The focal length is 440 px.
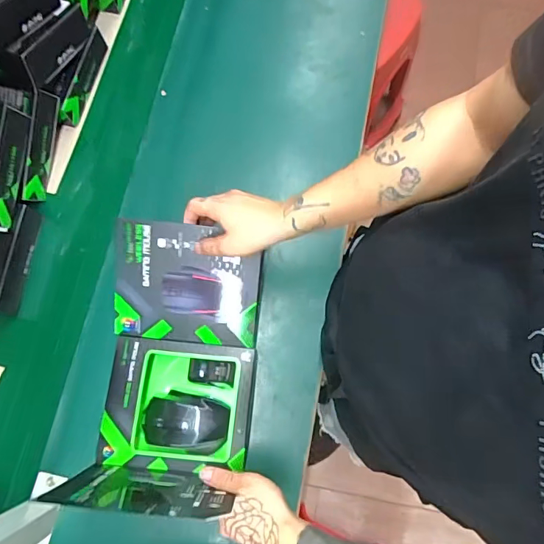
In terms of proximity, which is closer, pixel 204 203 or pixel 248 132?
pixel 204 203

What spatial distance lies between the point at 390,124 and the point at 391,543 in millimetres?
1197

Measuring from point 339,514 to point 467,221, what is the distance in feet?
3.831

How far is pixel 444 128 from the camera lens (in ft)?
1.310

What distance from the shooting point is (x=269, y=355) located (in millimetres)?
636

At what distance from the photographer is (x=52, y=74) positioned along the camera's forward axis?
623mm

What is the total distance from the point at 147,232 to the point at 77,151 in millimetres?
310

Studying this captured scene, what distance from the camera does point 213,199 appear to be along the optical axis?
0.506 metres

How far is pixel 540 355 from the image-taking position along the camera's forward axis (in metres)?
0.232

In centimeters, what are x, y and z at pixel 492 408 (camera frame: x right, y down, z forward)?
(12.9, 7.9, 25.6)

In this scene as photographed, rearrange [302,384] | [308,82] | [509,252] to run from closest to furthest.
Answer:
[509,252] < [302,384] < [308,82]

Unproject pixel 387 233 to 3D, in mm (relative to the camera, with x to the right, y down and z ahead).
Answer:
(118, -39, 449)

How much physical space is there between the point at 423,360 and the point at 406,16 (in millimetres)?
1043

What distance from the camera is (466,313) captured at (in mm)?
300

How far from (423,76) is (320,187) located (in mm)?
1456

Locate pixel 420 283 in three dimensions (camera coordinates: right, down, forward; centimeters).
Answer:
(12.1, 0.9, 35.8)

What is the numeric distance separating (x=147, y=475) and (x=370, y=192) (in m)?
0.413

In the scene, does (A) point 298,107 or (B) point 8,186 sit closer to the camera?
(B) point 8,186

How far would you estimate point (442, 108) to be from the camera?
1.330ft

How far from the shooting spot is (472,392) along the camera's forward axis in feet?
0.905

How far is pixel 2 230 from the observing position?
618mm

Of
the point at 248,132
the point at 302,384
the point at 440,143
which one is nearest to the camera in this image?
the point at 440,143
